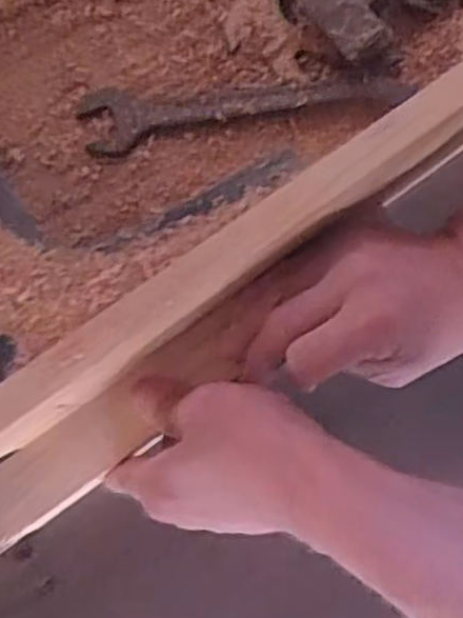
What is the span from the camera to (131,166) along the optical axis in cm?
48.1

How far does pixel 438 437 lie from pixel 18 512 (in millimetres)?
243

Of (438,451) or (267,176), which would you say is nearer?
(267,176)

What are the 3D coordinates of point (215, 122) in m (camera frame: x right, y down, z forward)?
(-0.011, -0.124, 0.471)

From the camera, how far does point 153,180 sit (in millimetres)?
480

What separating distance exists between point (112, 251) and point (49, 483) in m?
0.14

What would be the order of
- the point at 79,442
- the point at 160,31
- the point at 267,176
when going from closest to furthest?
the point at 267,176 → the point at 79,442 → the point at 160,31

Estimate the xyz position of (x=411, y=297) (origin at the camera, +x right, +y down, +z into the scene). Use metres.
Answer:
(0.089, -0.006, 0.350)

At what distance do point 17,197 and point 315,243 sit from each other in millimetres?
217

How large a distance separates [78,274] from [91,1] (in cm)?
23.6

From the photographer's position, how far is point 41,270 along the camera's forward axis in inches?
14.23

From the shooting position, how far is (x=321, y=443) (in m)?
0.34

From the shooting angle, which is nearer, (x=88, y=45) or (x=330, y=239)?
(x=330, y=239)

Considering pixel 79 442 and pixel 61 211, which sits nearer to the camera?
pixel 79 442

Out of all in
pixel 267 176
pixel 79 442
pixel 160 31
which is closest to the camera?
pixel 267 176

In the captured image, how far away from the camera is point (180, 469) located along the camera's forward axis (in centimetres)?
36.2

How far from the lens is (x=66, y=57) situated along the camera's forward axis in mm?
495

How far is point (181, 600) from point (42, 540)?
3.61 inches

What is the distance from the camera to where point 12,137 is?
19.47 inches

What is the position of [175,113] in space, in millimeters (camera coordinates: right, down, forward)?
(-37, -130, 471)

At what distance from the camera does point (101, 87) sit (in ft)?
1.60

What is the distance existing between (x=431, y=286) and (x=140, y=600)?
0.861 feet

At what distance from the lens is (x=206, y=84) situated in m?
0.48
